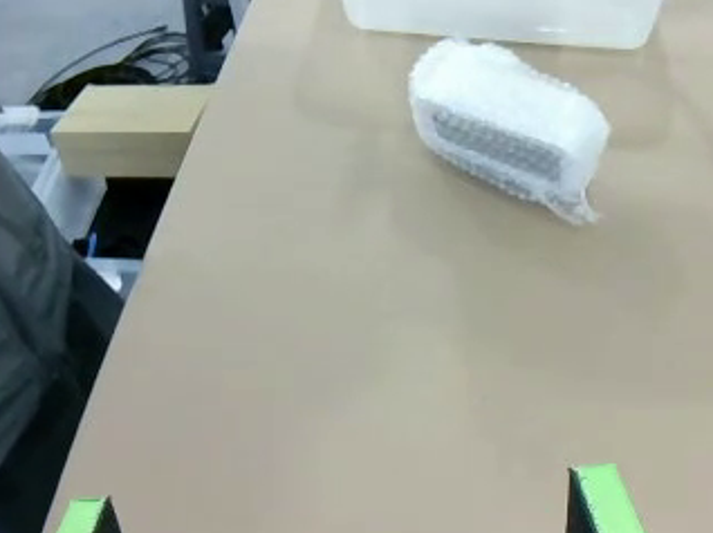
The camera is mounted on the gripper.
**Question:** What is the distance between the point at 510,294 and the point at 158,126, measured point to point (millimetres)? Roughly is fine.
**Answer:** Around 1291 millimetres.

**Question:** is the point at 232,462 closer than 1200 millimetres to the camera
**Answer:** Yes

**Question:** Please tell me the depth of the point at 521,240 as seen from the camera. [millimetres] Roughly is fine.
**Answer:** 606 millimetres from the camera.

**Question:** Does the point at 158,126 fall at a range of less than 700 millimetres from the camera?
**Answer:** No

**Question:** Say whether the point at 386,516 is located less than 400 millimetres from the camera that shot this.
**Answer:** No

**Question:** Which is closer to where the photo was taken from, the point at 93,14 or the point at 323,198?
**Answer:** The nearer one is the point at 323,198.

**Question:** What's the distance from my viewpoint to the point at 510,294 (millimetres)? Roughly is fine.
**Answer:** Close to 577 millimetres.

